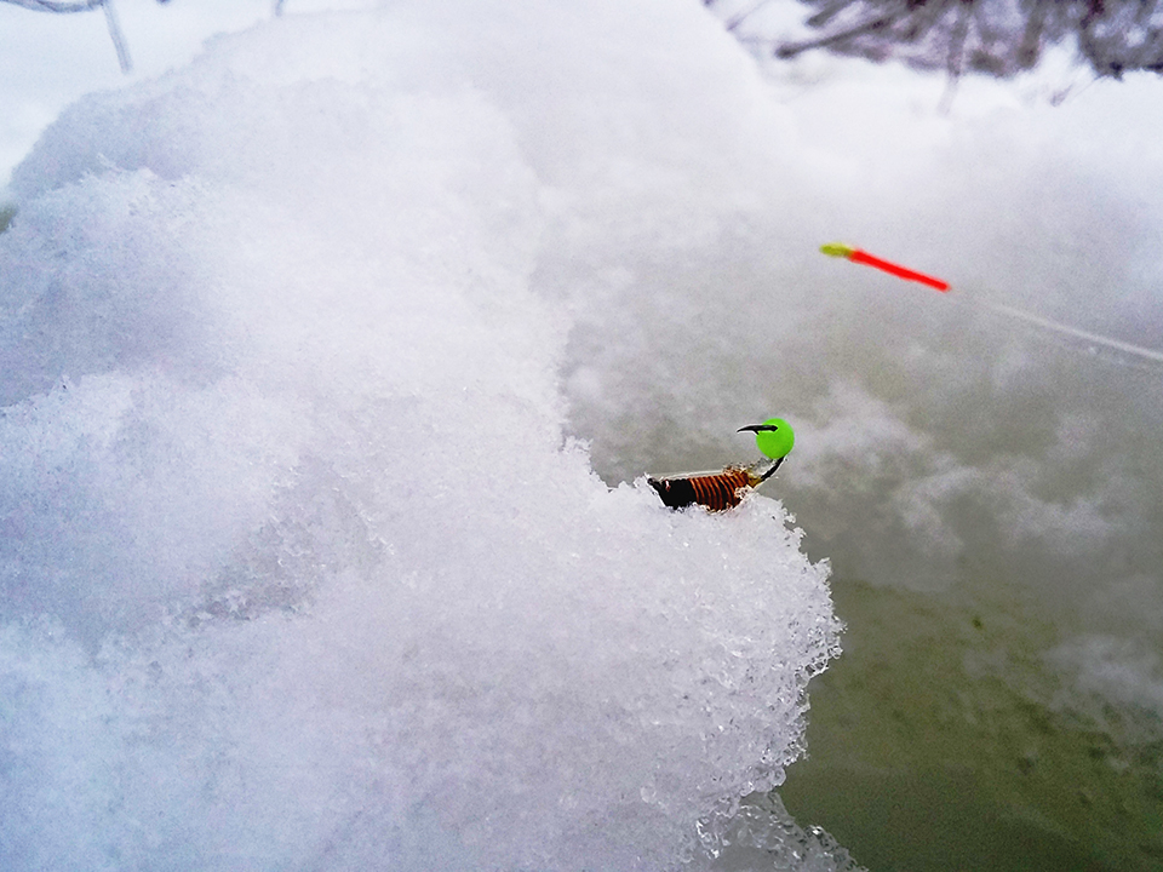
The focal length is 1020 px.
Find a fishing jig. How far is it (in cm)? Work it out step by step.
Location: (731, 475)
Edge pixels: (665, 505), (794, 437)
Span in pixels = sqrt((794 - 665)**2 + (505 - 437)**2) = 146 px
Real span ~ 1.4 cm
Distance = focal length * real span / span in pixels = 1020 * 1.4 / 146 = 9.8 cm
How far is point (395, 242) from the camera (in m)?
0.105
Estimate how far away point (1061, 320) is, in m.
0.114
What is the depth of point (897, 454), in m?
0.107
